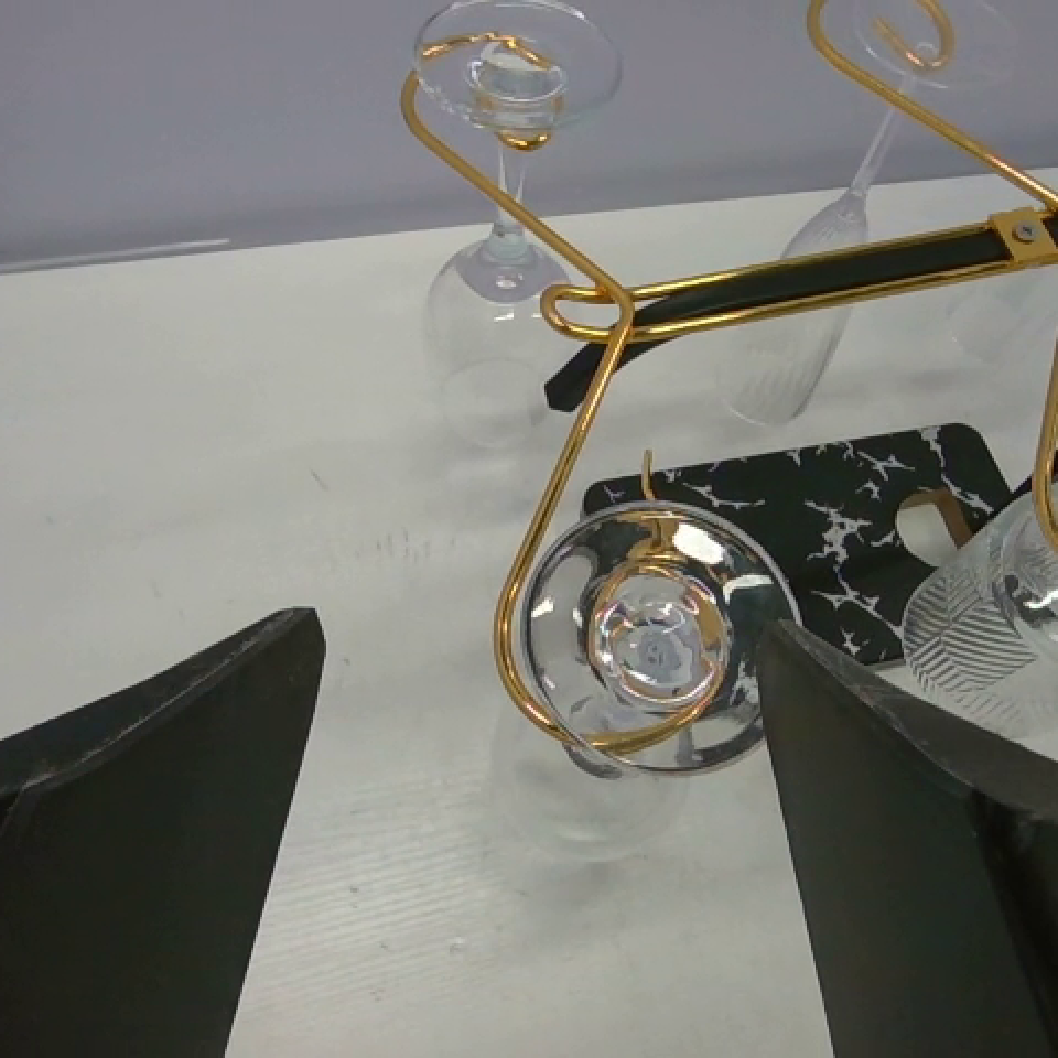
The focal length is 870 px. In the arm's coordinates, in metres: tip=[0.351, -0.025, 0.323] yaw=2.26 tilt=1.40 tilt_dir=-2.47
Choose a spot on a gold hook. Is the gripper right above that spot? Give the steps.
Gold hook: pixel (948, 42)
Spot straight below the gripper: (497, 883)
Error right in the image ≈ 0.144 m
Error up in the image ≈ 0.252 m
Image right, in the arm's axes = (cos(yaw), sin(yaw)) = (cos(2.26), sin(2.26)) = (-0.636, 0.772)
Image up, in the arm's axes = (-sin(yaw), cos(yaw)) = (-0.772, -0.636)
Move = error right * image right + error up * image up = 0.144 * (-0.636, 0.772) + 0.252 * (-0.772, -0.636) = (-0.286, -0.049) m
Goal = tip + move = (0.351, -0.025) + (-0.286, -0.049) = (0.065, -0.074) m
Distance to move = sqrt((-0.286)^2 + (-0.049)^2) = 0.290 m
Lined up (within 0.02 m)? 0.290 >= 0.02, so no
